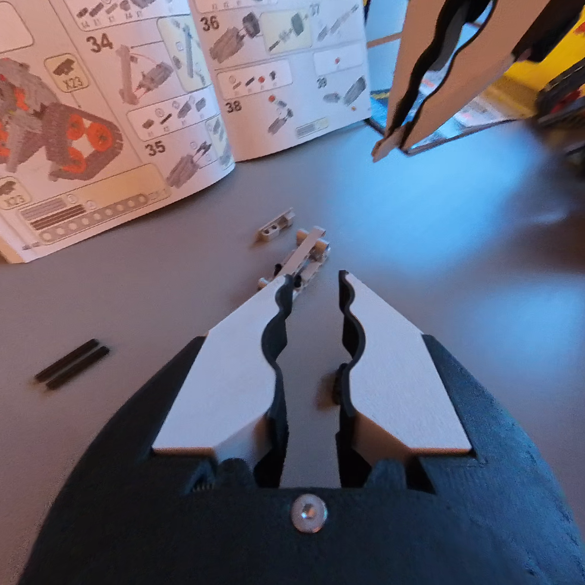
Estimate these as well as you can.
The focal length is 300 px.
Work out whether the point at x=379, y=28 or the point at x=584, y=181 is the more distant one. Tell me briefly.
Probably the point at x=379, y=28.
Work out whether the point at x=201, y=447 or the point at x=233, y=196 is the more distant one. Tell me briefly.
Probably the point at x=233, y=196.
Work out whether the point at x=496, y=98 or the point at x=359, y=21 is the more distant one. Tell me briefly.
Probably the point at x=496, y=98.
